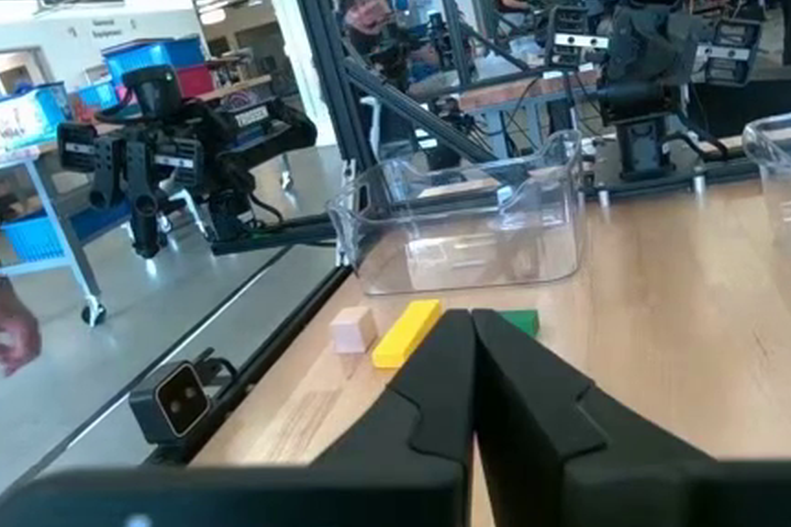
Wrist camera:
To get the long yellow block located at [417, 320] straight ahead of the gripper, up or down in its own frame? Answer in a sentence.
In the tool frame, pointing straight at the long yellow block located at [417, 320] requires the gripper to move down.
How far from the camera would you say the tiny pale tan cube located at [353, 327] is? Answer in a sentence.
The image puts the tiny pale tan cube located at [353, 327] at a depth of 50.1 cm.
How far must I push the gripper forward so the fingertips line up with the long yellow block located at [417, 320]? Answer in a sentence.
In the gripper's forward direction, the gap from the tips to the long yellow block located at [417, 320] measures 34.9 cm.
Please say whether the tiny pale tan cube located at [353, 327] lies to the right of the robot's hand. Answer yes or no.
no
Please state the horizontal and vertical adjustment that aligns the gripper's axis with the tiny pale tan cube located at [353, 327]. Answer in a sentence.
To line the gripper up with the tiny pale tan cube located at [353, 327] in its own frame, it should move 6.8 cm to the left and 19.7 cm down.
